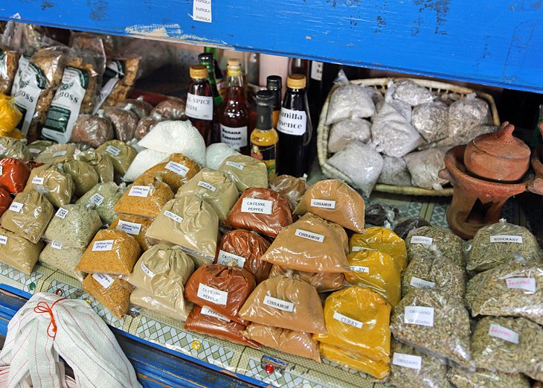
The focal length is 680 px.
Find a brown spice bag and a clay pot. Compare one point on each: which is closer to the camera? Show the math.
Brown spice bag: at (286, 305), depth ≈ 106.6 cm
Clay pot: at (497, 156), depth ≈ 117.3 cm
Depths: 106.6 < 117.3
Closer: brown spice bag
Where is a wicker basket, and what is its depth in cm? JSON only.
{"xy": [382, 88], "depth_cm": 160.9}
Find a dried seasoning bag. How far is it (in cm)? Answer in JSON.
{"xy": [309, 247], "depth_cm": 111.0}
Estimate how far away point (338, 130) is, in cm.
151.6
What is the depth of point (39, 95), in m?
1.62
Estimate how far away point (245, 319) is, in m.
1.09
